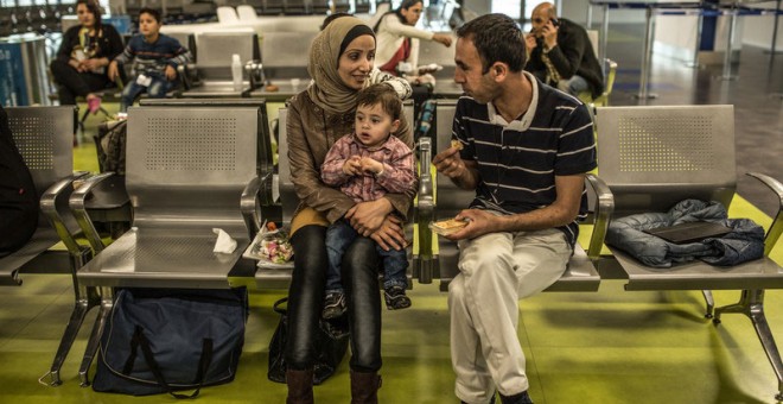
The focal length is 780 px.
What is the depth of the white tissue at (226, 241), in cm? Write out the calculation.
Endpoints: (221, 228), (221, 253)
Actual size ≈ 10.0 cm
Size in the image = 253 - 228 = 25 px
Distance from the camera = focal length * actual size / size in the image = 780 * 10.0 / 25 = 312.0 cm
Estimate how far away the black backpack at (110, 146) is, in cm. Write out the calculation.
Endpoints: (110, 121), (109, 172)
Actual size ≈ 26.4 cm
Size in the image = sqrt((110 - 109)^2 + (172 - 121)^2) = 51 px
Distance from the camera = focal length * actual size / size in the image = 780 * 26.4 / 51 = 403.8 cm
